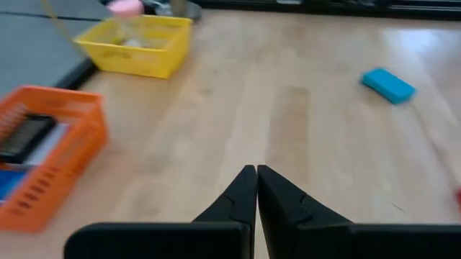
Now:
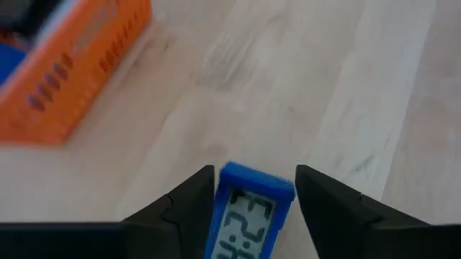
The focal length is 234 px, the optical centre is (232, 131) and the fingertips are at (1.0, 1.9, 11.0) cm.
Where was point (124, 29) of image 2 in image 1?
[89, 148]
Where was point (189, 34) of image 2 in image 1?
[134, 143]
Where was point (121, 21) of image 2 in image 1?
[87, 144]
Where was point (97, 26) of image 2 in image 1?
[72, 149]
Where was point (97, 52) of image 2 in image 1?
[70, 165]
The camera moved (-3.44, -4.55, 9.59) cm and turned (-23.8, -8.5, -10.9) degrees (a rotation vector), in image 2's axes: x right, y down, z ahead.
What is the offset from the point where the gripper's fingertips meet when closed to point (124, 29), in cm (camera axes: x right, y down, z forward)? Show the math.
Same point in image 1: (89, 148)
Lens distortion: small, but the parallax is too slight for a reliable depth
Depth ~ 16.2 cm
Right of the camera = (x - centre x) * depth / focal length = (124 - 232) * 16.2 / 234 = -7.5 cm
Down from the camera = (y - centre y) * depth / focal length = (29 - 131) * 16.2 / 234 = -7.1 cm
From the fingertips = (right, down, depth) - fingertips = (-7.5, -7.1, 16.2) - (1.0, 1.9, 11.0) = (-8.5, -9.0, 5.2) cm
Between the fingers? no
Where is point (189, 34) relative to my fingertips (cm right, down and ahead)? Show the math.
Same point in image 1: (134, 143)
Lens distortion: small, but the parallax is too slight for a reliable depth
Depth ~ 17.6 cm
Right of the camera = (x - centre x) * depth / focal length = (189 - 232) * 17.6 / 234 = -3.2 cm
Down from the camera = (y - centre y) * depth / focal length = (34 - 131) * 17.6 / 234 = -7.3 cm
From the fingertips = (right, down, depth) - fingertips = (-3.2, -7.3, 17.6) - (1.0, 1.9, 11.0) = (-4.2, -9.2, 6.6) cm
Between the fingers? no
